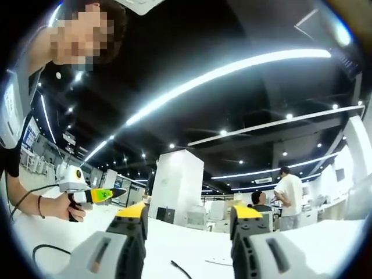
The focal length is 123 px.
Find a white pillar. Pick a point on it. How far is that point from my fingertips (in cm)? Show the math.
Where the fingertips would meet: pixel (197, 197), depth ≈ 12.8 cm
White pillar: pixel (177, 186), depth ≈ 288.0 cm
Ahead = object depth − fingertip depth = 288.0 − 12.8 = 275.2 cm
Right of the fingertips ≈ -25.7 cm
Down from the fingertips ≈ 87.5 cm
Distance = √(ahead² + right² + down²) = √(275.2² + (-25.7)² + 87.5²) = 289.9 cm
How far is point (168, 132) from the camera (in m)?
3.263
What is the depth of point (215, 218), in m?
2.072
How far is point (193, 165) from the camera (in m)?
3.468
